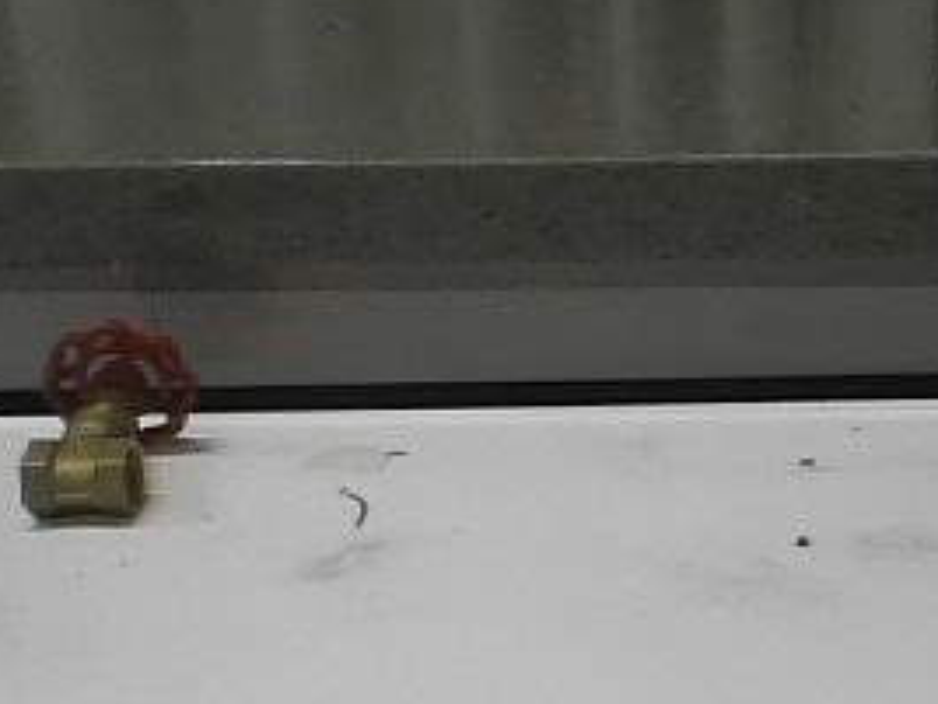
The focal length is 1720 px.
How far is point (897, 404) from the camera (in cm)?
65.6
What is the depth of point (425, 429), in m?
0.639
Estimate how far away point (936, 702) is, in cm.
45.9
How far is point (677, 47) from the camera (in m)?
1.318
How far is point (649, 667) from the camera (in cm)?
47.9
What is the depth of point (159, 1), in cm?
126.4
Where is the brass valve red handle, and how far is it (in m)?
(110, 376), 0.600 m
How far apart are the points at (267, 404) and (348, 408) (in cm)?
3.3
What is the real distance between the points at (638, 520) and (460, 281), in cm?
13.9
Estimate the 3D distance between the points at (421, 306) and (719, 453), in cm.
13.1
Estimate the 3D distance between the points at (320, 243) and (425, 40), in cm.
75.2
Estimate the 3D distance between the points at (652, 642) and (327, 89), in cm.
88.4
